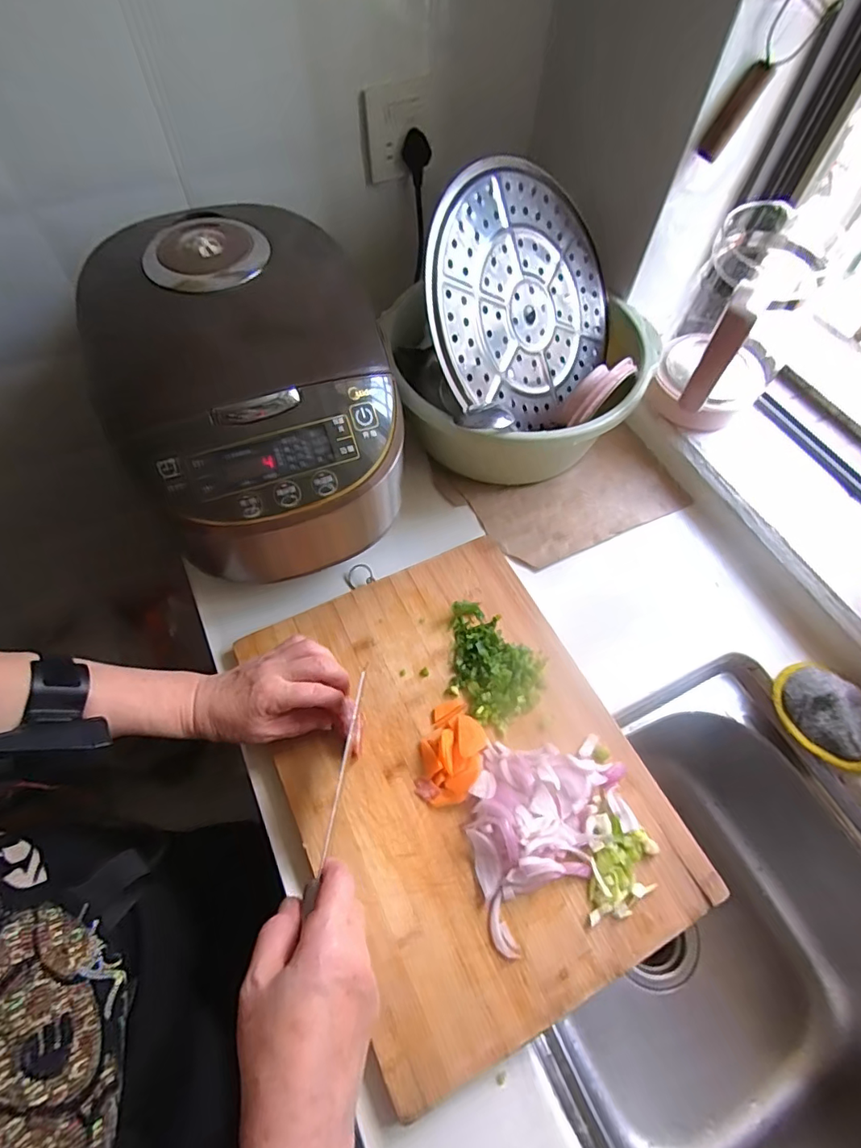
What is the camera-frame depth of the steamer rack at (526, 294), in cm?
55.2
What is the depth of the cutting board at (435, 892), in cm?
46.2
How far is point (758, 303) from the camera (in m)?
0.494
